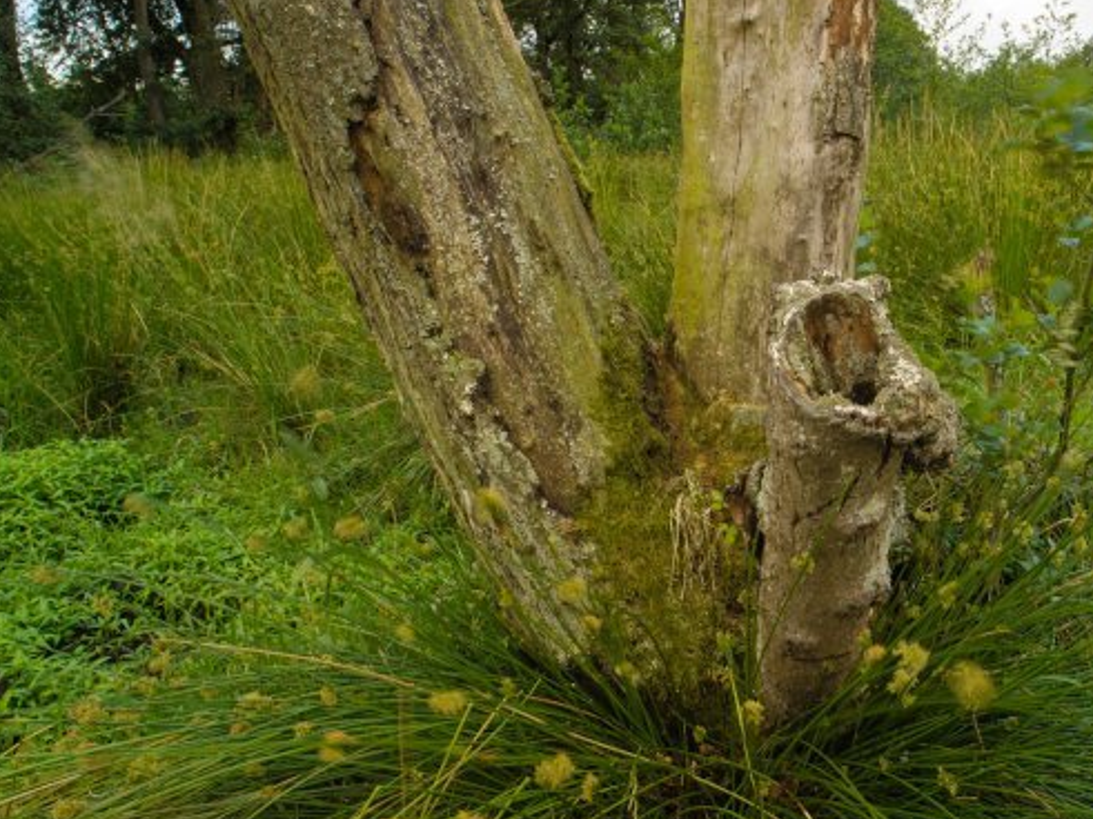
Q: width of the gnarled knot on trunk? Reply in plain English.
A: I'd put it at 17.1 cm.
Q: What is the maximum extent of the gnarled knot on trunk? Reply in plain English.
A: About 42.0 cm, I think.
Q: How far back from the lens is the gnarled knot on trunk? Reply in plain English.
A: Estimated at 95.6 cm.
